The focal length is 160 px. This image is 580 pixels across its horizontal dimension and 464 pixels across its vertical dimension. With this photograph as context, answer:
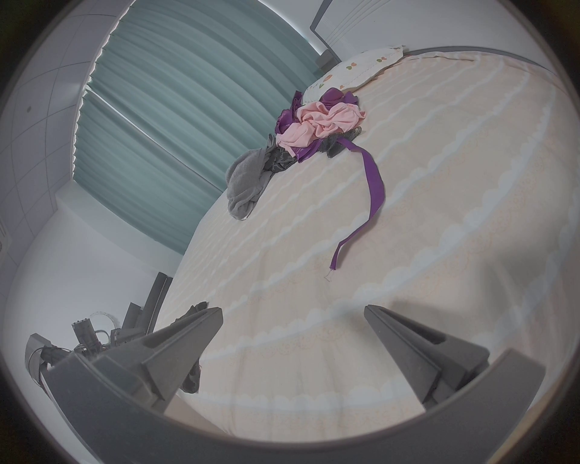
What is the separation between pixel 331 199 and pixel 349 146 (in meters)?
0.120

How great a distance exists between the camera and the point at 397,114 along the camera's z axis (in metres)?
0.200

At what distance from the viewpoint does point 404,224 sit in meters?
0.121

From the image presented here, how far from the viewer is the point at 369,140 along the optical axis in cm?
22.1

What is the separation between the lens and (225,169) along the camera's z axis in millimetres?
1570

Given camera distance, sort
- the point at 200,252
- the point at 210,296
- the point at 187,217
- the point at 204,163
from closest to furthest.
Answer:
the point at 210,296, the point at 200,252, the point at 204,163, the point at 187,217

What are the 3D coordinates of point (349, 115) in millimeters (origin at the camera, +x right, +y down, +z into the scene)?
(125, -244, 271)

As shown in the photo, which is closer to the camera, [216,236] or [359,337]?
[359,337]

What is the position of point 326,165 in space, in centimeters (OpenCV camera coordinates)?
(7.1, -12.6, 28.1)

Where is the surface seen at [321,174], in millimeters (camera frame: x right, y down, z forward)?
(59, -106, 275)

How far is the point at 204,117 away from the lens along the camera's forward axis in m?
1.172

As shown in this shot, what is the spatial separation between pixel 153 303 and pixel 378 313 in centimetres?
279.0

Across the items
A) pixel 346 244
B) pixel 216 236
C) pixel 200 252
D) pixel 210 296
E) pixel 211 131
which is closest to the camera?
pixel 346 244

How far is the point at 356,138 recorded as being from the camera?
25.0 cm

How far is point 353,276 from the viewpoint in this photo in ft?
0.441

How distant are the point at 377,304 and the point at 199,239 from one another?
3.442 ft

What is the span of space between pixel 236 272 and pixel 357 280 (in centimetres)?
24.9

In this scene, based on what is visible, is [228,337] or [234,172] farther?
[234,172]

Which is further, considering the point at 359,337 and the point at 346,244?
the point at 346,244

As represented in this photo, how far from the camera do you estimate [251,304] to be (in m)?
0.218

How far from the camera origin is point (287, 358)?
0.130 meters

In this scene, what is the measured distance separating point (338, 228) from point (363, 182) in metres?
0.073

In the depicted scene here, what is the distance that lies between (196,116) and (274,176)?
1426mm
